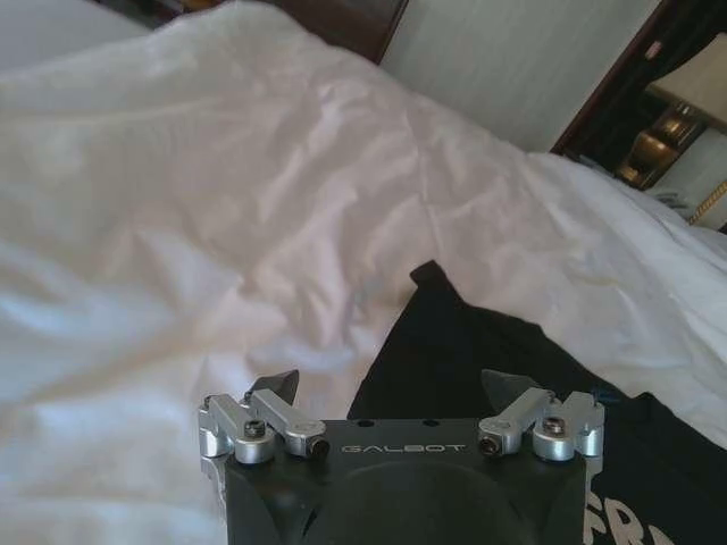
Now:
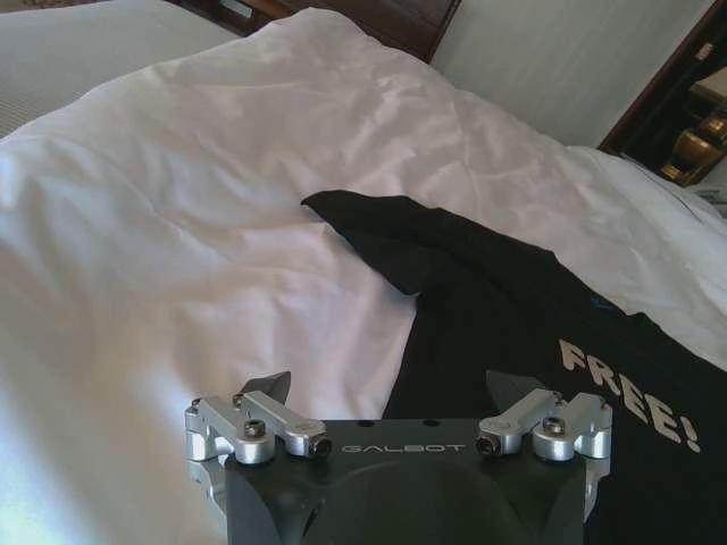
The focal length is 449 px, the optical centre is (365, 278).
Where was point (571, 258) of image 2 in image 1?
[558, 325]
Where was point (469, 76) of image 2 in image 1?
[423, 75]
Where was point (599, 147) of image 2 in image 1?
[553, 148]
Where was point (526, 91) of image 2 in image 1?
[481, 90]
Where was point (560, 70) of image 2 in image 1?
[514, 69]
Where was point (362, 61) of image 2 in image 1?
[299, 66]
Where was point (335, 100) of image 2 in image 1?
[253, 123]
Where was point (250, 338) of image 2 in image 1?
out of view
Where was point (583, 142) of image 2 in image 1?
[539, 142]
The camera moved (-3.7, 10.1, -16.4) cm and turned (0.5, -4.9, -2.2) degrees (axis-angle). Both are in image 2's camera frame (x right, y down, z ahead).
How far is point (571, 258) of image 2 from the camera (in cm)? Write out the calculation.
Same point in image 1: (558, 325)
Lens distortion: small
Corrected for the turn = (558, 325) rotated by (-0.5, 4.9, 2.2) degrees = (603, 339)
Shift in y = 339 − 258 = 81 px
Pixels from centre = 339 − 278 = 61 px
Depth = (focal length × move down − pixels from centre × move ahead) ÷ shift = (449 × 10.1 − 61 × (-16.4)) ÷ 81 = (4534.9 − (-1000.4)) ÷ 81 = 5535.3 ÷ 81 = 68.3 cm
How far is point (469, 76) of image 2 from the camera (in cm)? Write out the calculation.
Same point in image 1: (423, 75)
Lens distortion: small
Corrected for the turn = (423, 75) rotated by (-0.5, 4.9, 2.2) degrees = (470, 80)
Shift in y = 80 − 76 = 4 px, too small to triangulate
Depth by eye ≈ 329.7 cm
